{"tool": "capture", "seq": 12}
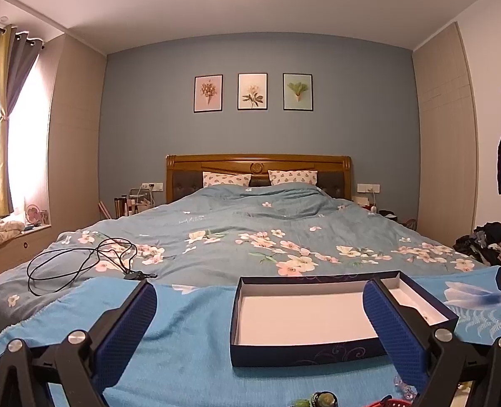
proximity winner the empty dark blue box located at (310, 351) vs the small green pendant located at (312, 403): small green pendant
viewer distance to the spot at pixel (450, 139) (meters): 1.77
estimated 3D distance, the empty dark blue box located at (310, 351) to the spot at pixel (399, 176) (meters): 2.66
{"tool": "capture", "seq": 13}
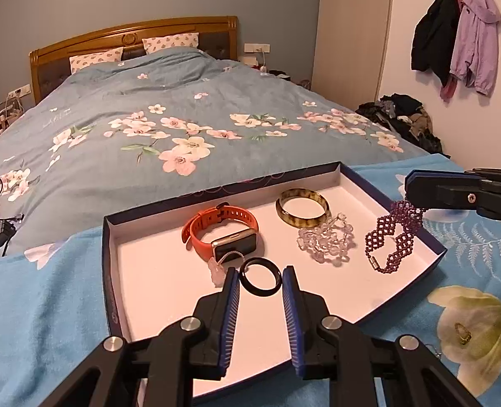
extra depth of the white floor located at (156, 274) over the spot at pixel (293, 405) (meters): 0.08
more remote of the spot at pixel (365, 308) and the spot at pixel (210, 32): spot at pixel (210, 32)
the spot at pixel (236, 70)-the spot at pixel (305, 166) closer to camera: spot at pixel (305, 166)
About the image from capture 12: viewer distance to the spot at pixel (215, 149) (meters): 2.50
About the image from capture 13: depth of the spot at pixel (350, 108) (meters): 2.08
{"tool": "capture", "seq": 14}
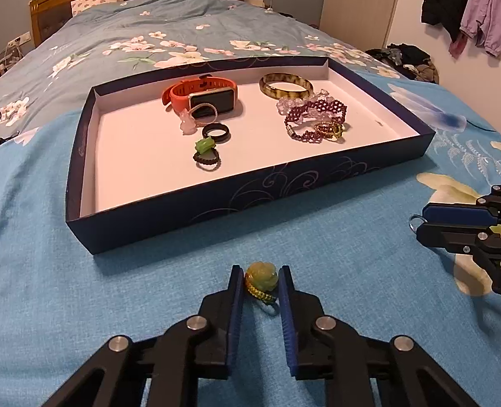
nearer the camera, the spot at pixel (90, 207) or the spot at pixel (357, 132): spot at pixel (90, 207)
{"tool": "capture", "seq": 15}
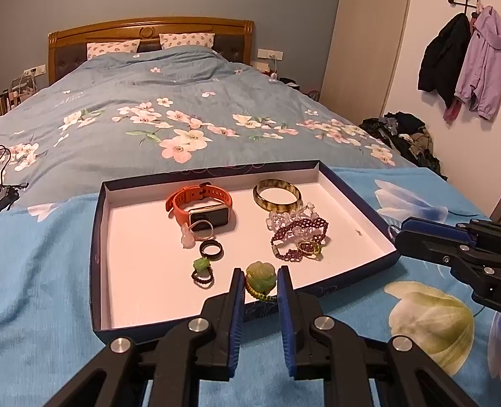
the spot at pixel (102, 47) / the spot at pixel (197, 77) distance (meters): 0.92
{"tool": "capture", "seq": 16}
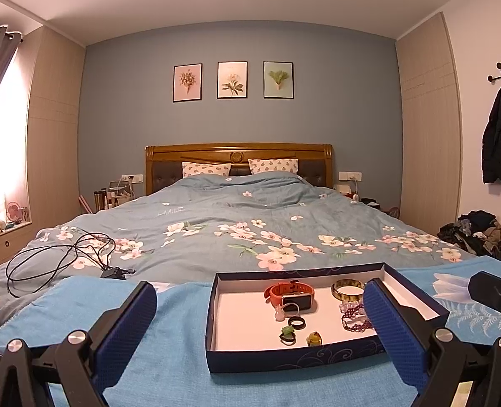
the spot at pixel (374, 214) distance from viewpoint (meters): 1.29
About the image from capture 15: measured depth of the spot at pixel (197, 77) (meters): 1.43
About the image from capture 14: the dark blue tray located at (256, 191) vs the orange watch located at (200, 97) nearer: dark blue tray
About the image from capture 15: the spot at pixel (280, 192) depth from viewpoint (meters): 0.34
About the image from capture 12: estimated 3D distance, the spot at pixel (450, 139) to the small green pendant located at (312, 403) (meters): 2.50
